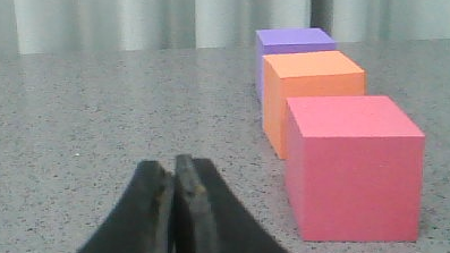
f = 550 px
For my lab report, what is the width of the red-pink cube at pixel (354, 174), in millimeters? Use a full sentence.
The true width of the red-pink cube at pixel (354, 174) is 75 millimeters.
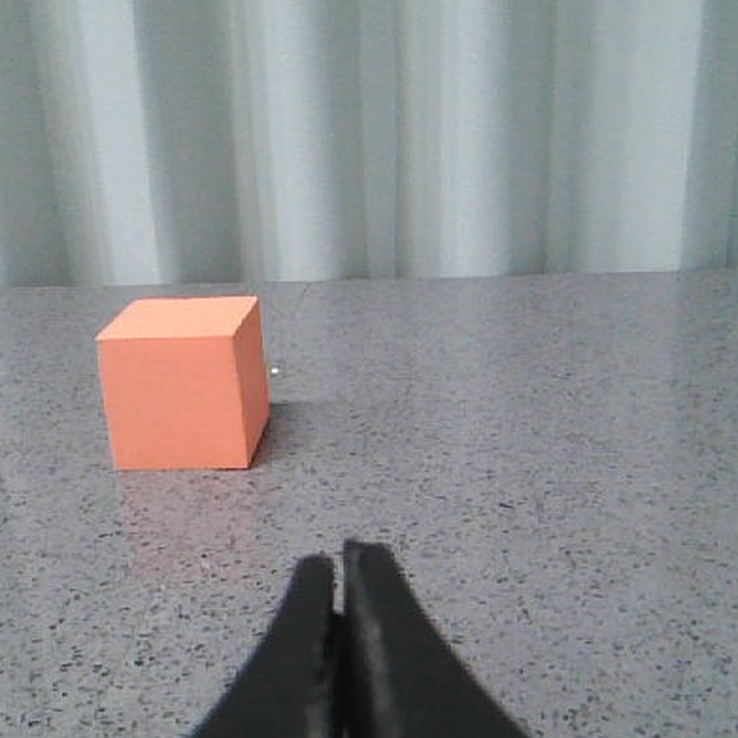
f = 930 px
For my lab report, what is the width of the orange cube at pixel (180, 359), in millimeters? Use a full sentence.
The true width of the orange cube at pixel (180, 359) is 76 millimeters.
